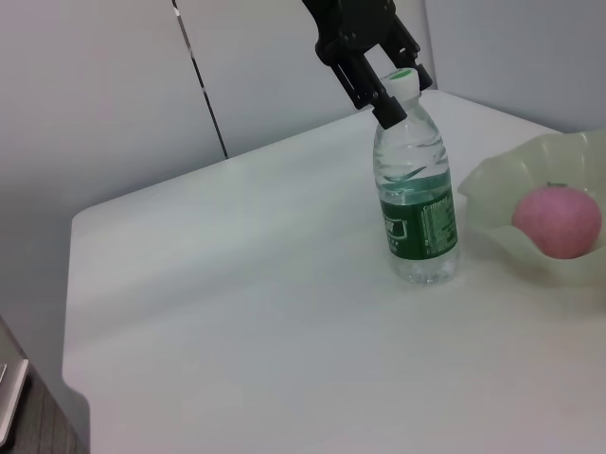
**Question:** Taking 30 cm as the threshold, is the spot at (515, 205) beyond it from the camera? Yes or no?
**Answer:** Yes

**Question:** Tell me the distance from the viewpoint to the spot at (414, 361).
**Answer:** 42.1 cm

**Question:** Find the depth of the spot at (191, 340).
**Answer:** 50.6 cm

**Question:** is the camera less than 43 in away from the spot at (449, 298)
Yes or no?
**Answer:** Yes

